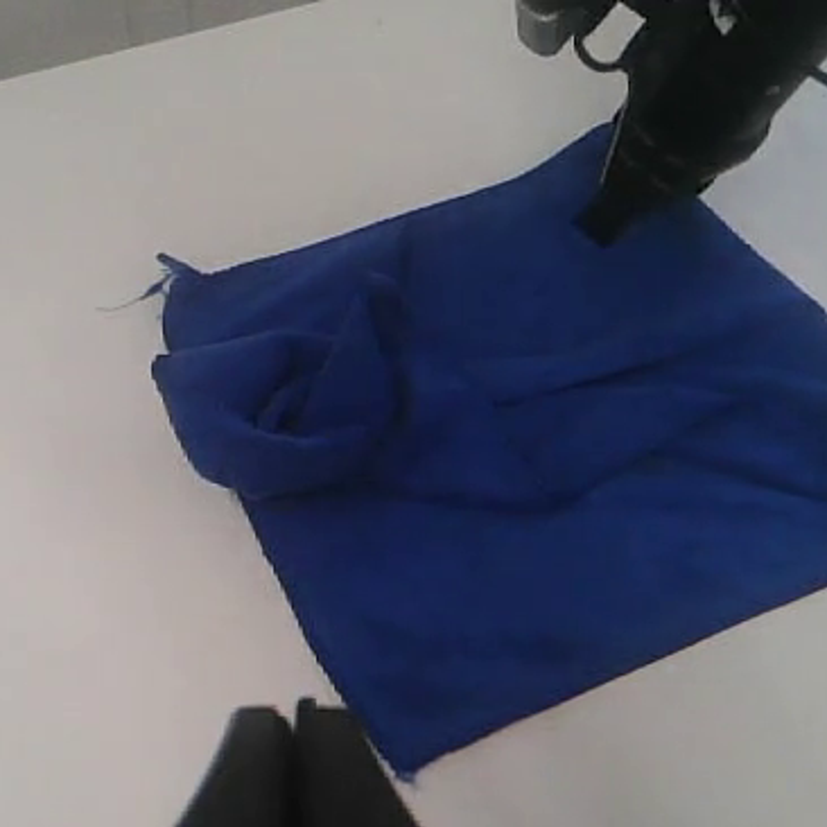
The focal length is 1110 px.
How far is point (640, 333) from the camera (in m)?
0.534
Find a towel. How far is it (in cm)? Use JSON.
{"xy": [575, 475], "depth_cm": 49.0}
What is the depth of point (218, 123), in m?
0.687
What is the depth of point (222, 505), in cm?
50.1
